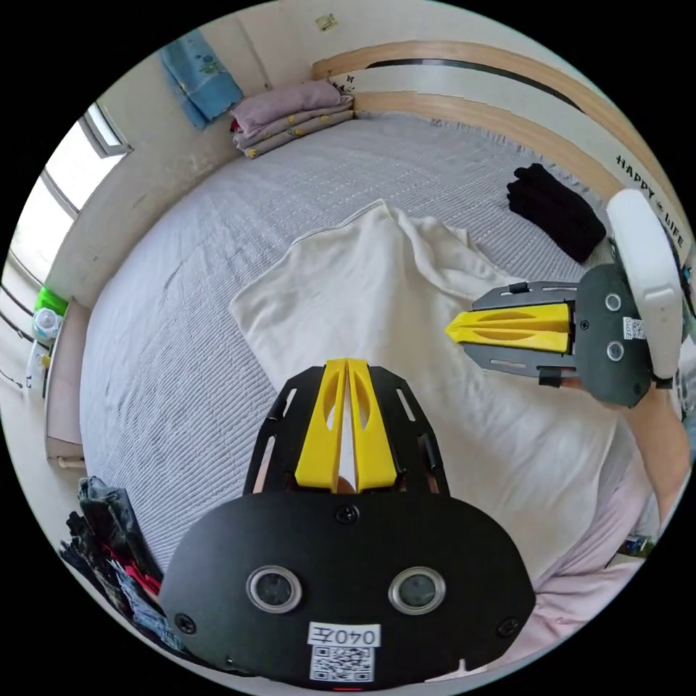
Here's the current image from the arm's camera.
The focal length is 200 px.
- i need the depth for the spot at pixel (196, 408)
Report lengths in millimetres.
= 276
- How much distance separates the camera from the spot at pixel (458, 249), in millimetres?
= 264
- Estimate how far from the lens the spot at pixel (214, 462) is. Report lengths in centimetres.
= 24.0
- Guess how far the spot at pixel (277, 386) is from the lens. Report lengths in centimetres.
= 26.1
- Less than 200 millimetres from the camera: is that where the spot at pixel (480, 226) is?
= No.
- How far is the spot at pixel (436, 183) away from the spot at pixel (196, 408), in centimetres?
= 67.2
